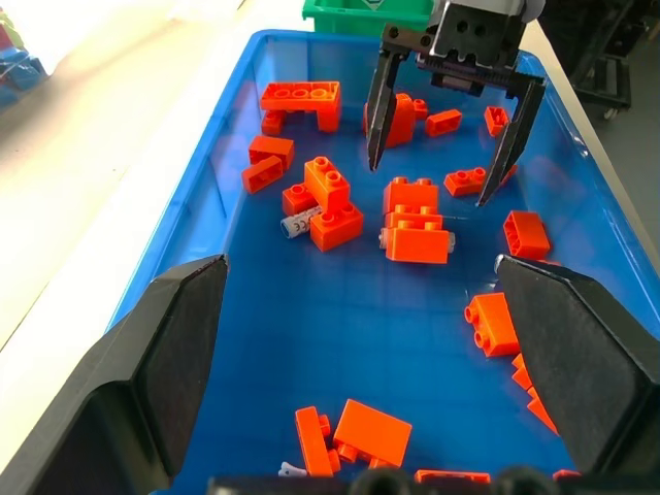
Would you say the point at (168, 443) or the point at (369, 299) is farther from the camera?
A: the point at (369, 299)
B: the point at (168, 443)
A: the point at (369, 299)
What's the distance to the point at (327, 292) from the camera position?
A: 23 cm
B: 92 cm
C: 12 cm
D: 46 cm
A: 23 cm
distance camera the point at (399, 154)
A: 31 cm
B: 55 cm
A: 31 cm
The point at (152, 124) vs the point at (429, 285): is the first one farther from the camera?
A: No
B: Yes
B: Yes
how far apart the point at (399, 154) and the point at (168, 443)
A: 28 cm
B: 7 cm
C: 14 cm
A: 28 cm
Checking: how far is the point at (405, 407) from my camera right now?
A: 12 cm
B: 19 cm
B: 19 cm
